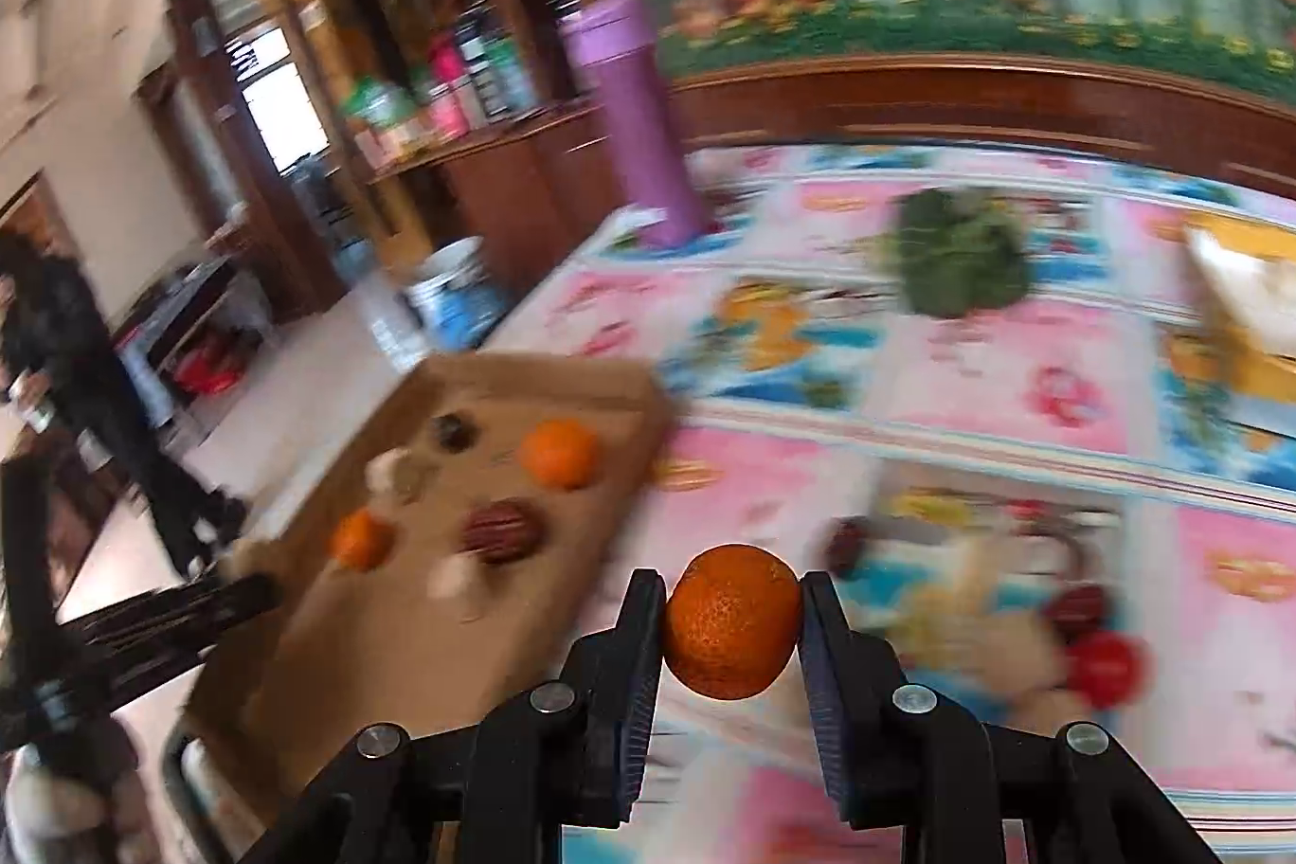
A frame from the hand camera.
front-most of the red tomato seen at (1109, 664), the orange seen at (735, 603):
The orange
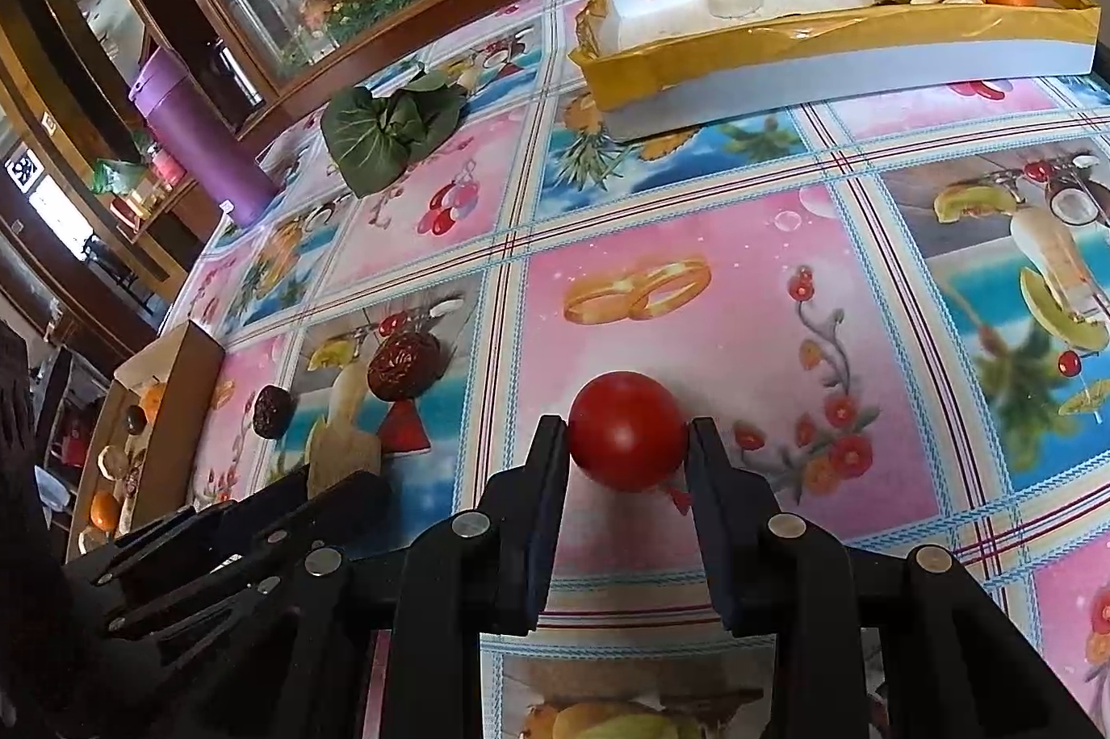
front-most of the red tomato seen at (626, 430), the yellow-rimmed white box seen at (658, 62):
The red tomato
